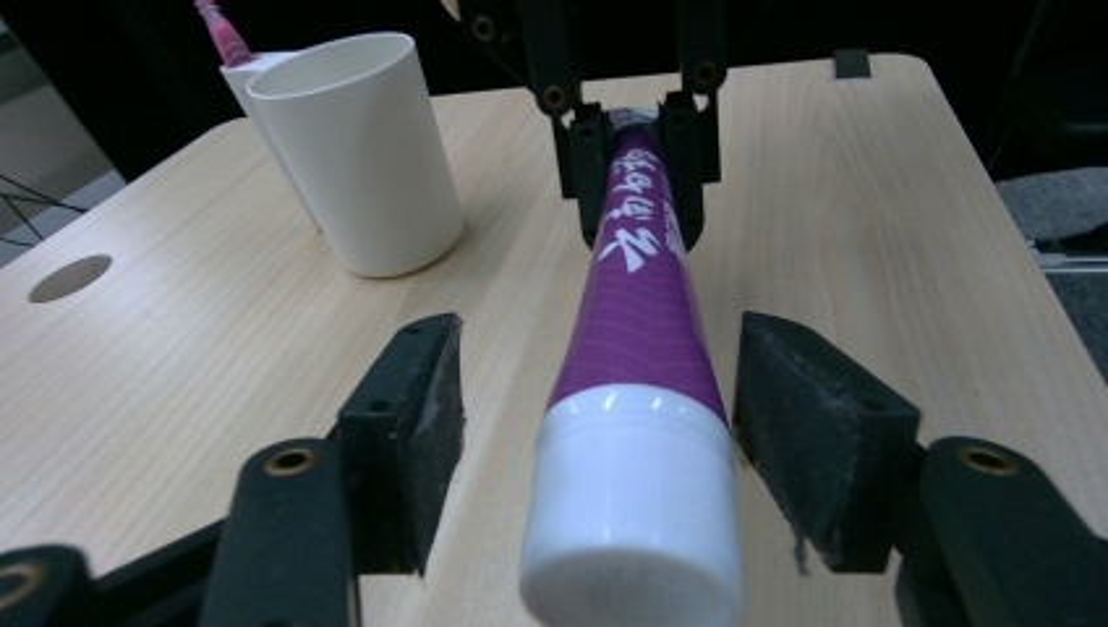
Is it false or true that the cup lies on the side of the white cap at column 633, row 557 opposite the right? true
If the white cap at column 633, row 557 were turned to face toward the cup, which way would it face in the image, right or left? left
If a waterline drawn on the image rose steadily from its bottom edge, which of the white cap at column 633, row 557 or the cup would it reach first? the white cap
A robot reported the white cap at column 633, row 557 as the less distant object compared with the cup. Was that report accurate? yes
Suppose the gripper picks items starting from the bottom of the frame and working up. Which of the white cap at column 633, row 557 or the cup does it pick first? the white cap
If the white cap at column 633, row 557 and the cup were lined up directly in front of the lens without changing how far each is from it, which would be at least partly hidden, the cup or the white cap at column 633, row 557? the cup
